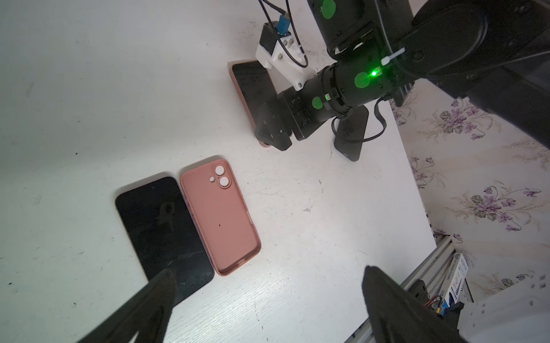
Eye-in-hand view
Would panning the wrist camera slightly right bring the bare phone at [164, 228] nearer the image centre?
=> No
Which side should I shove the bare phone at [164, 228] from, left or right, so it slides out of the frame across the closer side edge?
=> Right
